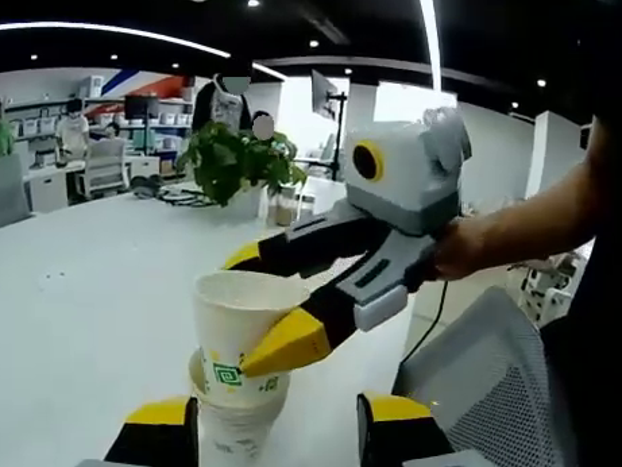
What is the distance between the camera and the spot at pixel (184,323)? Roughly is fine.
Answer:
Roughly 36 centimetres.
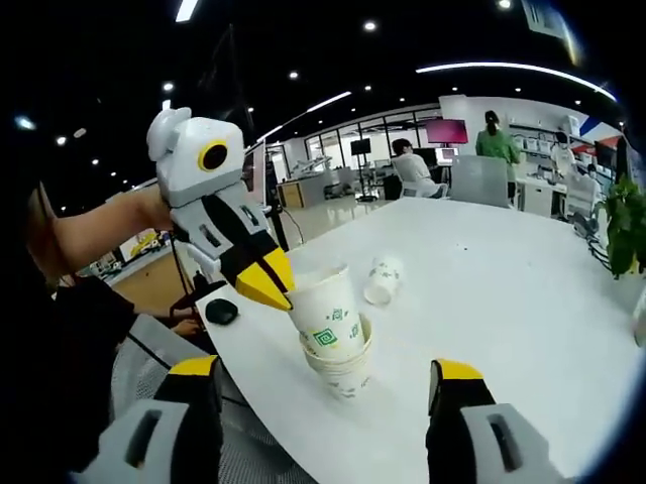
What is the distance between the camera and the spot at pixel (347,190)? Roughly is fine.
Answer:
Roughly 510 centimetres.
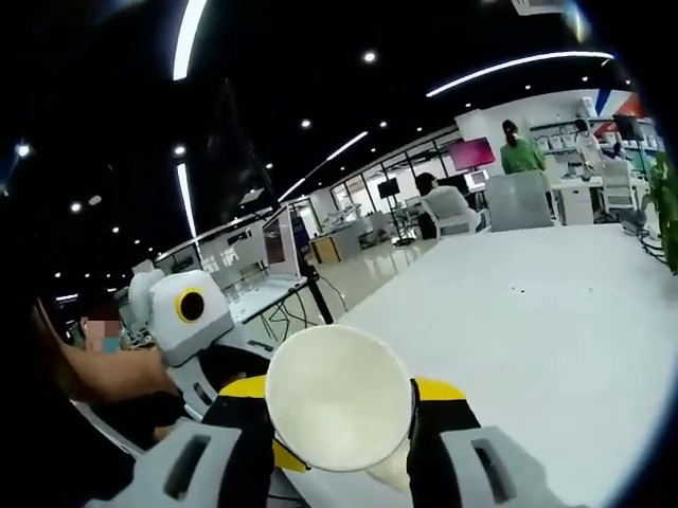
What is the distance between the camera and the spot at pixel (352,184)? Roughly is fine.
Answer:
Roughly 529 centimetres.
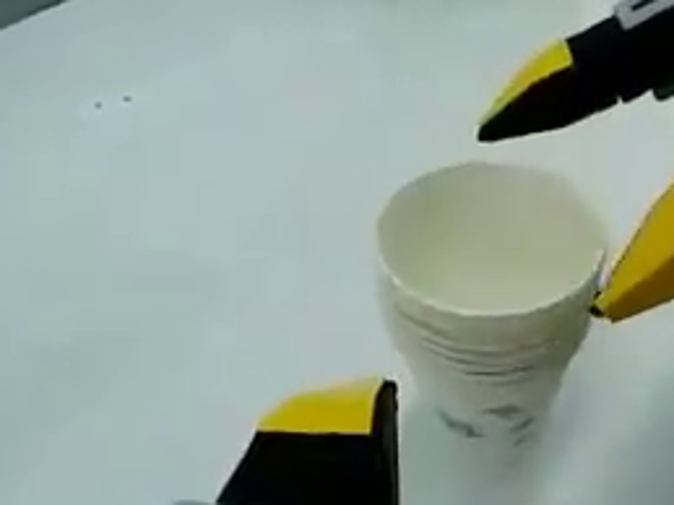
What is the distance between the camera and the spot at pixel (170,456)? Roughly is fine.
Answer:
Roughly 25 centimetres.
